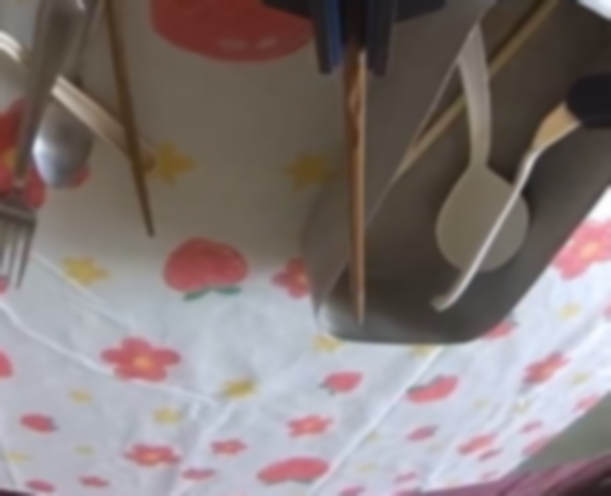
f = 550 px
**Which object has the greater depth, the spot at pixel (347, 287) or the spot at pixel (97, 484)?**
the spot at pixel (97, 484)

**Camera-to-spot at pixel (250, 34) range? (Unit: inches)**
approx. 8.8 inches

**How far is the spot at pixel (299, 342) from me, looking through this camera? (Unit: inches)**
approx. 15.6 inches

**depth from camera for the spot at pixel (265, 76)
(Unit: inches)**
approx. 9.4 inches

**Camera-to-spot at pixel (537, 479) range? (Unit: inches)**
approx. 51.6 inches

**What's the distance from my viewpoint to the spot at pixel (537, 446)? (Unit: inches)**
approx. 28.1 inches

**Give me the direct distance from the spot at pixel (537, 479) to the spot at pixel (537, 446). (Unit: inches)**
approx. 29.4 inches

